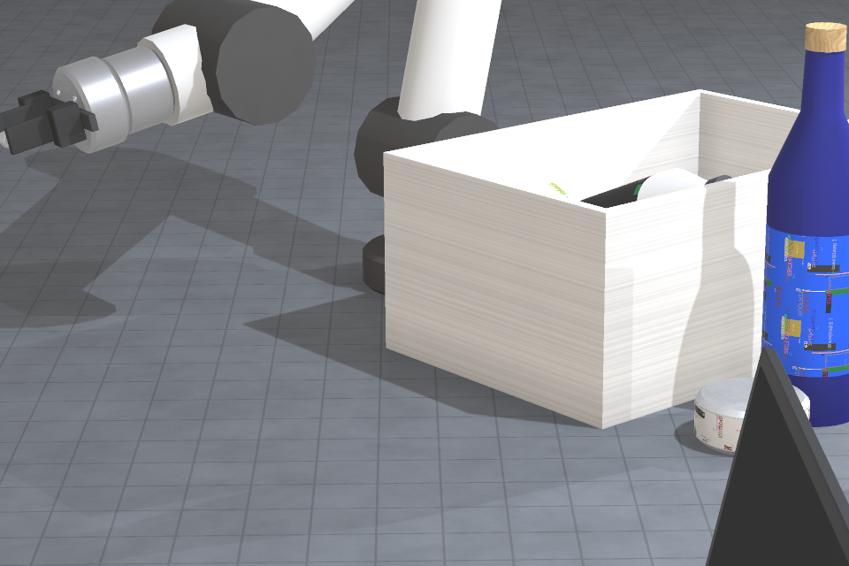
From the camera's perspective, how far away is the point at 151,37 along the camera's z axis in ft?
5.840

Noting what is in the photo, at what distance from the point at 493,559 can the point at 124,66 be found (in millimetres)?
557

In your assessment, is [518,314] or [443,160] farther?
[443,160]

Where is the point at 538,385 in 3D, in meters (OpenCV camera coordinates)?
(0.089, 0.080, 1.708)

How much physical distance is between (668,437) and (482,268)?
20.8 cm

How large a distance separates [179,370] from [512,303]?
0.289 m

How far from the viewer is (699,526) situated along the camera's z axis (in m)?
1.481

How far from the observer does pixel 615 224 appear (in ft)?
5.319

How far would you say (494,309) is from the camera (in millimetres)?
1731

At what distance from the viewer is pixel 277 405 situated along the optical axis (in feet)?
5.632

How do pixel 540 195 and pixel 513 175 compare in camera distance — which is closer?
pixel 540 195

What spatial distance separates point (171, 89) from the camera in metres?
1.763

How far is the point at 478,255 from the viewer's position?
1733 mm

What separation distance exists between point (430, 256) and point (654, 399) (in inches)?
8.84

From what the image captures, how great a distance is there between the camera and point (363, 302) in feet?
6.478

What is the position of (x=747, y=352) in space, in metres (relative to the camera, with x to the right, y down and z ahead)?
(0.259, 0.056, 1.754)

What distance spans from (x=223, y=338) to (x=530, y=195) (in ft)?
1.139

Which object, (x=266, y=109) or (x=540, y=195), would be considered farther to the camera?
(x=266, y=109)

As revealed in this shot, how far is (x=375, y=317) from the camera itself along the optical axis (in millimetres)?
1934

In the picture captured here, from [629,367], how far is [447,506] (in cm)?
22.3

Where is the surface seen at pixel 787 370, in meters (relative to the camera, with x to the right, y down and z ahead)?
(0.275, 0.067, 1.657)
